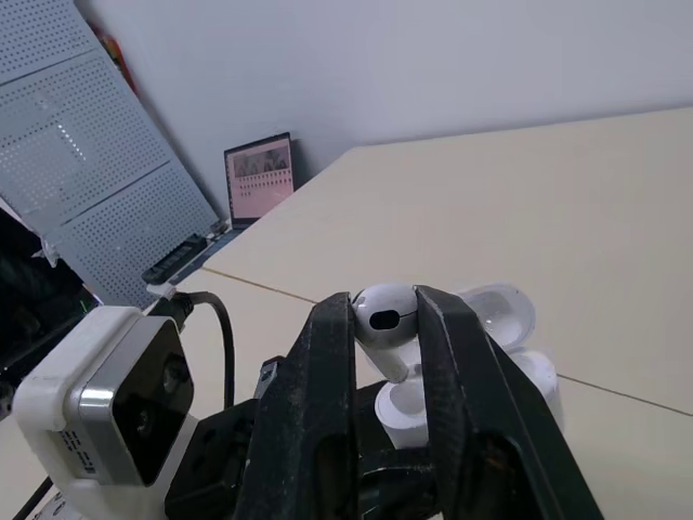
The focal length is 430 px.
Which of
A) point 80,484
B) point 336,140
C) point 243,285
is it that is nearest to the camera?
point 80,484

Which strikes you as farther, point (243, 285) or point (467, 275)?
point (243, 285)

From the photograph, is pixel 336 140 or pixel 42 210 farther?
pixel 42 210

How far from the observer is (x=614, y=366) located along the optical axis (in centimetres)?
25.7

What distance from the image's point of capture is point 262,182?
1047mm

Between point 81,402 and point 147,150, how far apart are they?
140.1cm

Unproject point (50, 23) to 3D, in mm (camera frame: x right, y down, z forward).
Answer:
(-837, -670, 1164)

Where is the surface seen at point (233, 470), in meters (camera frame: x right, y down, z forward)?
(-0.040, 0.072, 0.145)

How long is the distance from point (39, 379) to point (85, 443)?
22 mm

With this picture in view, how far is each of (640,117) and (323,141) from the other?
1.919 ft

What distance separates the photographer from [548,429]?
0.201ft

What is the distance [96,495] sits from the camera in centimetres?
13.1

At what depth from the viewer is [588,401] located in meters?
0.247

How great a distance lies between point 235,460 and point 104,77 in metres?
1.443

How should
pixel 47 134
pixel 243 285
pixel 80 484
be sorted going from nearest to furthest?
pixel 80 484 → pixel 243 285 → pixel 47 134

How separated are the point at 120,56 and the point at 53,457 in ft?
4.770

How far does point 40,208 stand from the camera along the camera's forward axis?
3.939ft

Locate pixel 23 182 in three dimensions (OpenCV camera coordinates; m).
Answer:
(-0.920, -0.226, 1.174)

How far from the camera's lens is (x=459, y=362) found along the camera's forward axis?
0.069m

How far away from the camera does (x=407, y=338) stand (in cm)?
9.7

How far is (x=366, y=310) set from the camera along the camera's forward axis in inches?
3.71

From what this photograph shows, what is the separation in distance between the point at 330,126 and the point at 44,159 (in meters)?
0.894
